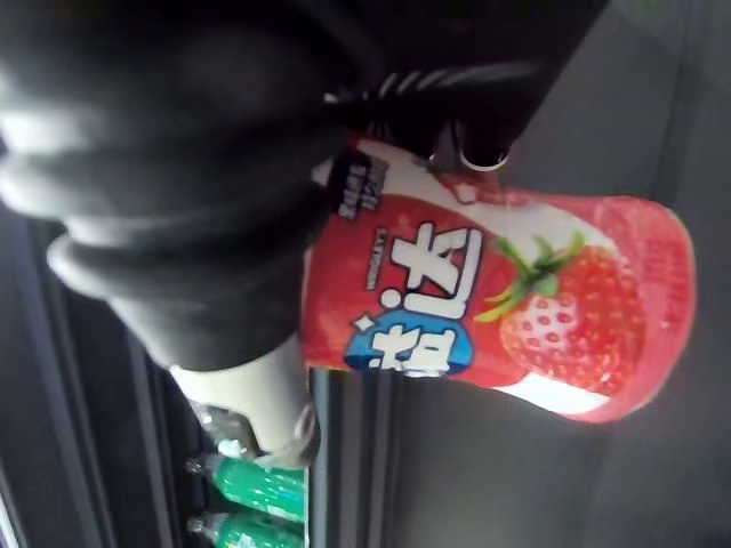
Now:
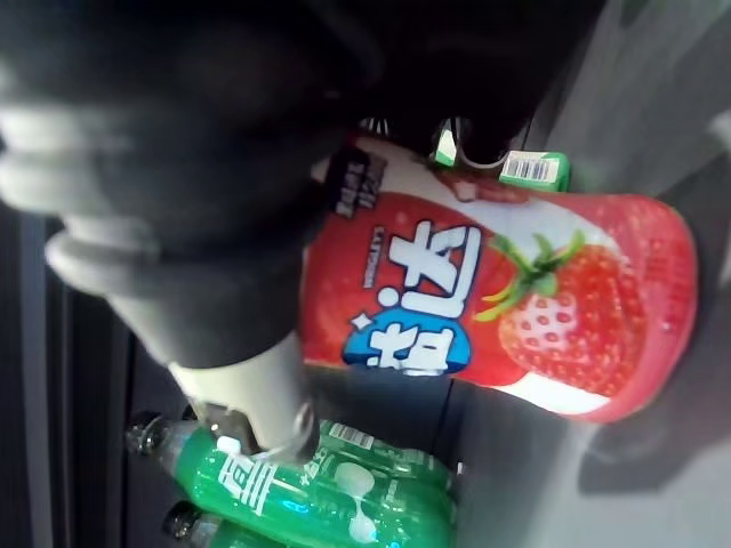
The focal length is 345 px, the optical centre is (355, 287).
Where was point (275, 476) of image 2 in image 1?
hidden
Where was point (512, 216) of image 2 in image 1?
moved
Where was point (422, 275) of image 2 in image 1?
moved
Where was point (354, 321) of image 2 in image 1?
moved
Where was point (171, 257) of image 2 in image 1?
on the gripper
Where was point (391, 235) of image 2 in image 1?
moved
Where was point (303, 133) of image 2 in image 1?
on the gripper
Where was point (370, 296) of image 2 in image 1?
moved
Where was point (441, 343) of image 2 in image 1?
moved
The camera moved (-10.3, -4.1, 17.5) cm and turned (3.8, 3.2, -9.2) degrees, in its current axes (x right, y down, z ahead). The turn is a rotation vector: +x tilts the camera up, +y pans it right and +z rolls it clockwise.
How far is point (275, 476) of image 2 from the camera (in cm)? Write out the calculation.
In image 1: hidden, so can't triangulate
Depth by eye ≈ 20.3 cm
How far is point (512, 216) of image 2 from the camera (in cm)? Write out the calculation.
In image 1: it moved, so can't triangulate
Depth by eye ≈ 7.5 cm
